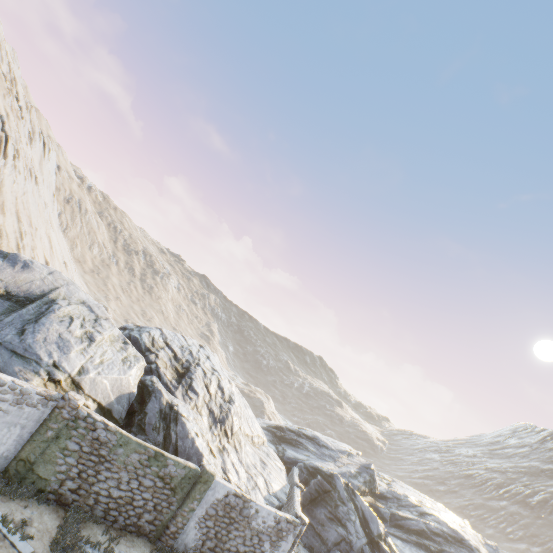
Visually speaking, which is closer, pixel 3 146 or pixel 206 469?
pixel 206 469

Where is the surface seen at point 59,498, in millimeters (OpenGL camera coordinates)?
(-7738, -7895, -11094)

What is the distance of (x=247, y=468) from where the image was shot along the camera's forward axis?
20687 mm

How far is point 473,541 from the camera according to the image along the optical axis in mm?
30639

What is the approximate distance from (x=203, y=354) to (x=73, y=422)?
1608 cm

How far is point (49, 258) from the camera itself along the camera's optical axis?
39.5 metres

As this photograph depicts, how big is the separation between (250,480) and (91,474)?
10917mm

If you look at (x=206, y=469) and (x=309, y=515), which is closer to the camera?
(x=206, y=469)

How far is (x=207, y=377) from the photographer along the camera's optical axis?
23816 mm

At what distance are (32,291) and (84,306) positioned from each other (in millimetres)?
2664

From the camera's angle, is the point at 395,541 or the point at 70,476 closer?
the point at 70,476

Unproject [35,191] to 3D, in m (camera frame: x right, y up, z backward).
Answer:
(-32.14, 11.29, -41.47)

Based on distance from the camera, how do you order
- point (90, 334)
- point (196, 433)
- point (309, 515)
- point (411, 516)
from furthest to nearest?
1. point (411, 516)
2. point (309, 515)
3. point (196, 433)
4. point (90, 334)

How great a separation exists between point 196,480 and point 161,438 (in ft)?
9.26

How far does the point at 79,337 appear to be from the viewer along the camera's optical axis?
46.8ft

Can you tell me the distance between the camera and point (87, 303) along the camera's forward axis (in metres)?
17.7

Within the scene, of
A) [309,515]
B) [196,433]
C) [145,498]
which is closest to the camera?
[145,498]

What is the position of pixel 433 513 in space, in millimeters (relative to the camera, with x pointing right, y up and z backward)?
(15220, -23120, -31718)

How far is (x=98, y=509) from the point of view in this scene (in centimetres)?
1164

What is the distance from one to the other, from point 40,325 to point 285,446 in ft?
88.0

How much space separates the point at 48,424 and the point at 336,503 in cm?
2119

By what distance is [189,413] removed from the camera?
57.8ft

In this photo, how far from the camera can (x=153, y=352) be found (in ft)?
67.6
